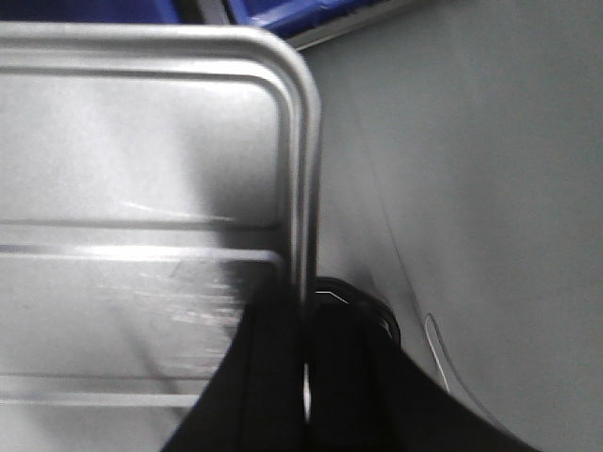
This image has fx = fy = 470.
[INFO] 3D distance between point [180, 70] and point [159, 298]: 62 millimetres
[INFO] straight-line distance point [157, 184] to point [21, 408]: 85 millimetres
[INFO] depth to point [159, 298]: 129 millimetres
[INFO] point [236, 258] distance from point [147, 102]: 45 millimetres
[INFO] camera depth of point [21, 408]: 141 millimetres
[INFO] point [157, 184] z distance from camera: 118 millimetres
